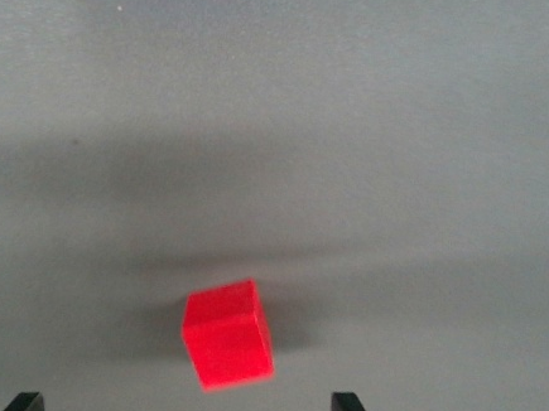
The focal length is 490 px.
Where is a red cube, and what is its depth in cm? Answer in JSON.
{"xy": [229, 334], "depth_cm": 21.3}
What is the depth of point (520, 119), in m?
0.213
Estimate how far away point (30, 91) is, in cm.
21.8
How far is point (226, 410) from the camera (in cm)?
27.6
